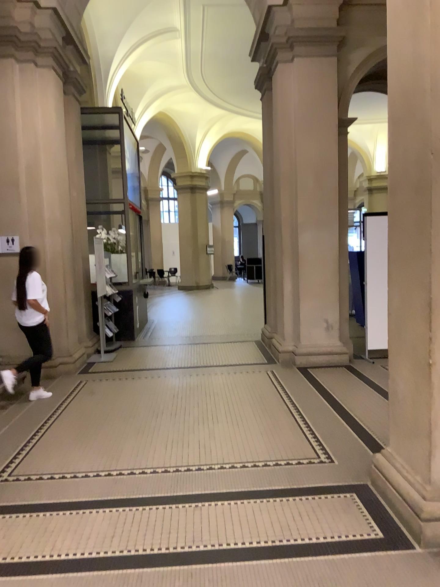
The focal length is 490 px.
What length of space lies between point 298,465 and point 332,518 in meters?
0.70

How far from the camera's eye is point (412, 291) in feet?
8.84

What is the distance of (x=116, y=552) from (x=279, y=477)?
1.22 metres

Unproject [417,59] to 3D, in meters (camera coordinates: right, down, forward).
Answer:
(0.98, -1.16, 2.44)

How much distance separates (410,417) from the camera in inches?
107

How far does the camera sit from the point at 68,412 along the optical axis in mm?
4719

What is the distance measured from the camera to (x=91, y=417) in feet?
15.0

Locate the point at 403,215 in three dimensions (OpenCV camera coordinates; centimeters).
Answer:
(101, -42, 269)

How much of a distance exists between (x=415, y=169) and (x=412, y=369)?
1.09m

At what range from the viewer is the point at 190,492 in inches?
123

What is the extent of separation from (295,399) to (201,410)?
3.15 ft

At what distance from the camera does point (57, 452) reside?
12.6ft

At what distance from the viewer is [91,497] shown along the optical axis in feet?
10.2

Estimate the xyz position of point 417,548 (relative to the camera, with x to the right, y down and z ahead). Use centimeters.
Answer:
(100, 131, 249)

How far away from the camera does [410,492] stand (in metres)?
2.64

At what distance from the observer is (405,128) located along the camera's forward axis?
257 cm

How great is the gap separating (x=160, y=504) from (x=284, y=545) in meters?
0.84
